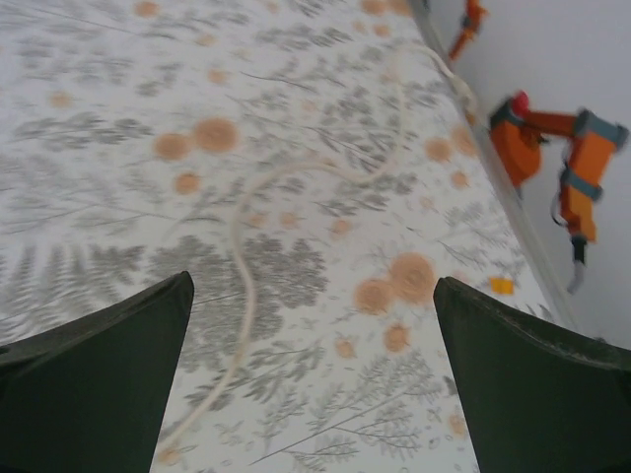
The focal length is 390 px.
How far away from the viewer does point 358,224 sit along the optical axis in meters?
0.35

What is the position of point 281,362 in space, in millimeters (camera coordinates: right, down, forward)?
(-28, 98, 298)

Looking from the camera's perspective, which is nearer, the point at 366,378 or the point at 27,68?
the point at 366,378

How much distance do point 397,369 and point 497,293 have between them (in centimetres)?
12.1

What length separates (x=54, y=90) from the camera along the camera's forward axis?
0.34 m

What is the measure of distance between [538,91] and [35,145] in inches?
18.76

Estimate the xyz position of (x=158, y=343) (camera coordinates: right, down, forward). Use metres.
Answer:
(-0.049, 0.033, 0.118)

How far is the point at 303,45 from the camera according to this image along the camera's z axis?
0.41m

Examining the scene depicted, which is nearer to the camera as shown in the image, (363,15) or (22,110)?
(22,110)

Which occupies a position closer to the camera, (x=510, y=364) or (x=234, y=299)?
(x=510, y=364)

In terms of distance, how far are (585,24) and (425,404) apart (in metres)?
0.36

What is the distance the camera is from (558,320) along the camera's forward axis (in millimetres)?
357

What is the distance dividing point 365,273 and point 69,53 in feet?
1.11

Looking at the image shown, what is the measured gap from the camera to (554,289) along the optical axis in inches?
14.86

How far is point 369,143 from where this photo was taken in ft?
1.26

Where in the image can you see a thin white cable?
(236,229)

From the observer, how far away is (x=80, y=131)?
332 mm

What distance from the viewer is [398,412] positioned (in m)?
0.30
